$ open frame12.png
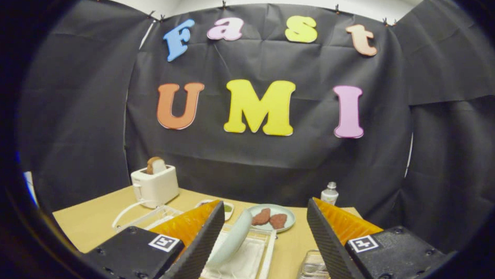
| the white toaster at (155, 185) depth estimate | 23 inches |
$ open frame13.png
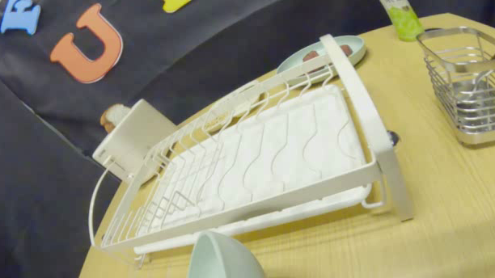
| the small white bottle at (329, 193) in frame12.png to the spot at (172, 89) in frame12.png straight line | 39 inches |
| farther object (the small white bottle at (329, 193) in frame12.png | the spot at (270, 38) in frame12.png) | The spot at (270, 38) in frame12.png |
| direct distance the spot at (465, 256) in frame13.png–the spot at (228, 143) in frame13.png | 15 inches |
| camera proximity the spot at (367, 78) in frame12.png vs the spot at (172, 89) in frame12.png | The spot at (367, 78) in frame12.png |
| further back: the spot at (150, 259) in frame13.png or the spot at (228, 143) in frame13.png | The spot at (228, 143) in frame13.png |
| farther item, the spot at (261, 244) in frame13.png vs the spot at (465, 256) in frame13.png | The spot at (261, 244) in frame13.png |
